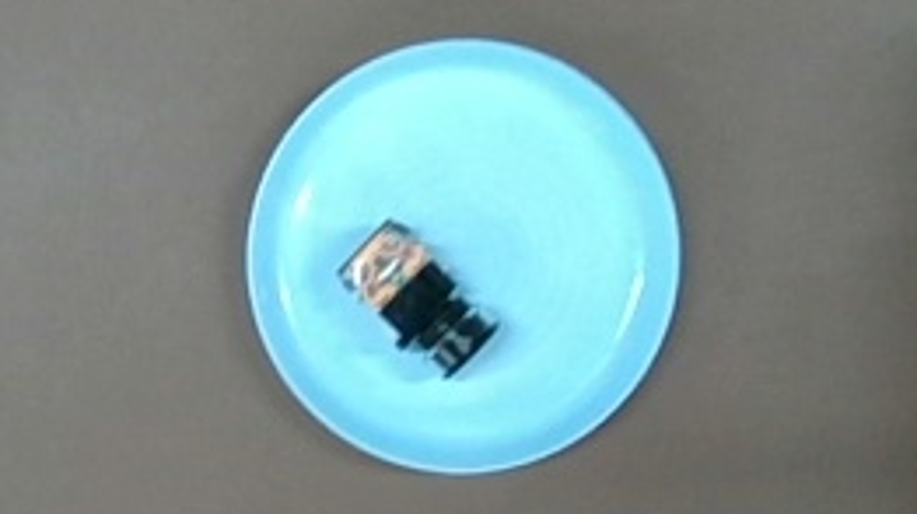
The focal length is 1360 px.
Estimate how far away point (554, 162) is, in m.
0.59
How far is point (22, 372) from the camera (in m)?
0.61
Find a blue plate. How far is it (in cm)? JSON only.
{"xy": [495, 148], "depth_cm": 59.5}
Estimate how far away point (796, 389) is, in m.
0.61
